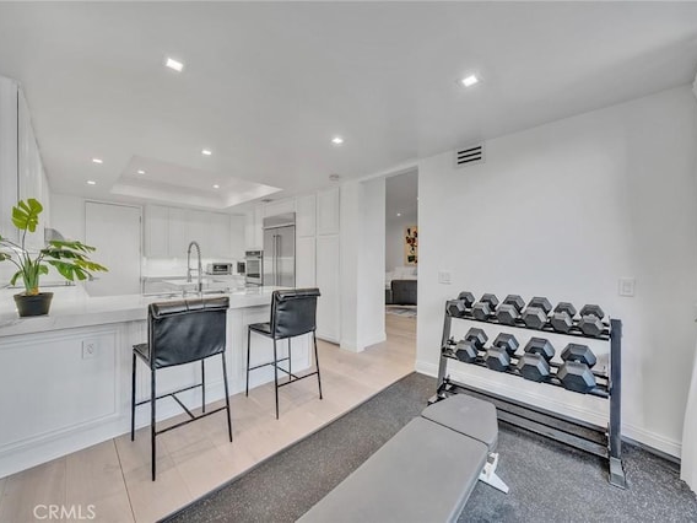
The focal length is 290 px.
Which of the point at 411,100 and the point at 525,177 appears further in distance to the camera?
the point at 525,177

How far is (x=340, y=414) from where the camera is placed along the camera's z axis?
245 cm

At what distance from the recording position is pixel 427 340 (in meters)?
3.25

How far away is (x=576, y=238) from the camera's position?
228 centimetres

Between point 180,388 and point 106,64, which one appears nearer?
point 106,64

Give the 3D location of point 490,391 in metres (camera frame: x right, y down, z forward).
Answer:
(1.39, 1.26, 2.77)

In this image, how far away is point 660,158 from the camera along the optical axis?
1932 millimetres

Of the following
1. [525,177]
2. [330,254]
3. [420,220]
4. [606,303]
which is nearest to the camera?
[606,303]

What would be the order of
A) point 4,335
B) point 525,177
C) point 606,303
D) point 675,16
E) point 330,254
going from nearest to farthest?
point 675,16 < point 4,335 < point 606,303 < point 525,177 < point 330,254

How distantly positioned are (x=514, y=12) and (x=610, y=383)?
220 centimetres

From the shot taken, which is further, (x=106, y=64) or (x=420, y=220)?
(x=420, y=220)

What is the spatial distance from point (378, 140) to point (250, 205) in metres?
3.76

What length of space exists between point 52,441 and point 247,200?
13.7ft

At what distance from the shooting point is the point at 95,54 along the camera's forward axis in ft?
5.55

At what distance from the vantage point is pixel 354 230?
4093 millimetres

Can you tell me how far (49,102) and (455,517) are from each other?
11.6 ft

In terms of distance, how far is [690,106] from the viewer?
1.83 m

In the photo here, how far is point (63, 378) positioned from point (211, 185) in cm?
402

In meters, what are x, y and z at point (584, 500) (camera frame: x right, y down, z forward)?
(1.32, 1.33, 1.56)

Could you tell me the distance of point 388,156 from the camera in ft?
10.6

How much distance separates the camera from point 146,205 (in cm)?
562

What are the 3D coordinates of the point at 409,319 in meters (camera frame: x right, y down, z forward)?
(1.32, 1.24, 6.13)

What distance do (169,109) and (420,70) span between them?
6.22 feet
